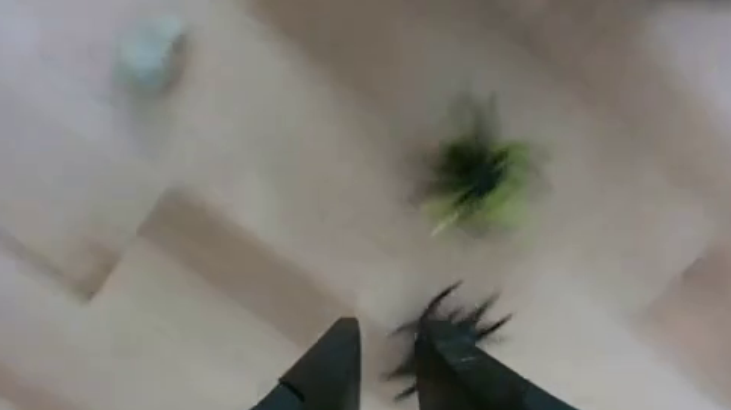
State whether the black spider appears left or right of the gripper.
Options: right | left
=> right
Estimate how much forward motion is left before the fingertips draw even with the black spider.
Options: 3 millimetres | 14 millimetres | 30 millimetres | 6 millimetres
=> 30 millimetres
